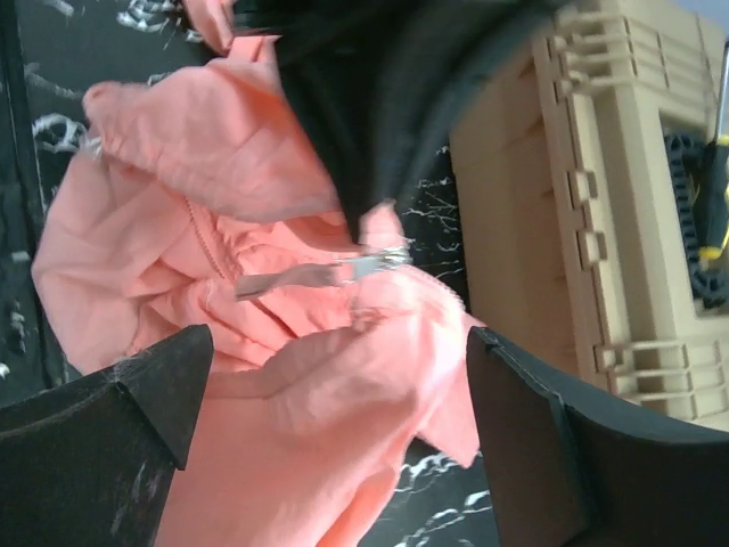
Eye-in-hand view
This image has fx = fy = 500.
Prompt: How far is the spot at (677, 97) from where the picture was taken?
1: 84 cm
2: 41 cm
3: 59 cm
4: 119 cm
Response: 2

Prompt: How much more distant than the spot at (107, 463) is the spot at (381, 463)?
1: 13 cm
2: 25 cm
Response: 1

Prompt: Depth estimate for the spot at (392, 174), please.
1: 4 cm
2: 38 cm
3: 18 cm
4: 9 cm
Response: 3

Prompt: How far into the scene is the spot at (629, 419), counting from the camera?
1: 15 cm
2: 7 cm
3: 4 cm
Response: 2

Prompt: Using depth, how far is the spot at (629, 419) from the spot at (677, 97)?
1: 44 cm
2: 88 cm
Response: 1

Prompt: Find the distance between the spot at (63, 370) and the camera.
1: 34 cm
2: 66 cm
Response: 1

